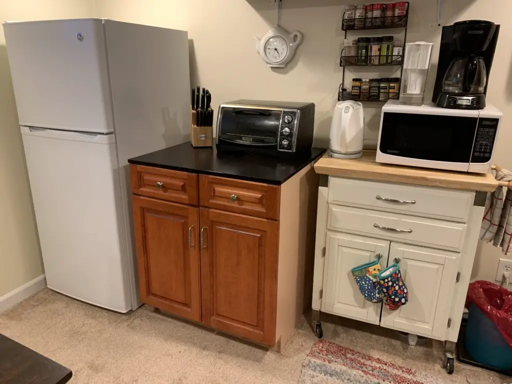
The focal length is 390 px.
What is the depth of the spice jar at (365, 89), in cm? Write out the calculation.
Endpoints: (366, 78), (364, 100)
Real size: about 11.3 cm
Size in pixels = sqrt((366 - 364)^2 + (100 - 78)^2) = 22 px
Depth = focal length * real size / size in pixels = 390 * 11.3 / 22 = 200.3 cm
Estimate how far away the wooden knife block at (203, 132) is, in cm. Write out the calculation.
Endpoints: (196, 111), (196, 147)
Real size: about 19.9 cm
Size in pixels = 147 - 111 = 36 px
Depth = focal length * real size / size in pixels = 390 * 19.9 / 36 = 215.6 cm
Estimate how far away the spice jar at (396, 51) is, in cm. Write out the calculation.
Endpoints: (398, 40), (396, 64)
Real size: about 11.7 cm
Size in pixels = sqrt((398 - 396)^2 + (64 - 40)^2) = 24 px
Depth = focal length * real size / size in pixels = 390 * 11.7 / 24 = 190.1 cm
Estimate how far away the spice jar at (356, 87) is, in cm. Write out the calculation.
Endpoints: (357, 78), (355, 99)
Real size: about 11.3 cm
Size in pixels = sqrt((357 - 355)^2 + (99 - 78)^2) = 21 px
Depth = focal length * real size / size in pixels = 390 * 11.3 / 21 = 209.9 cm
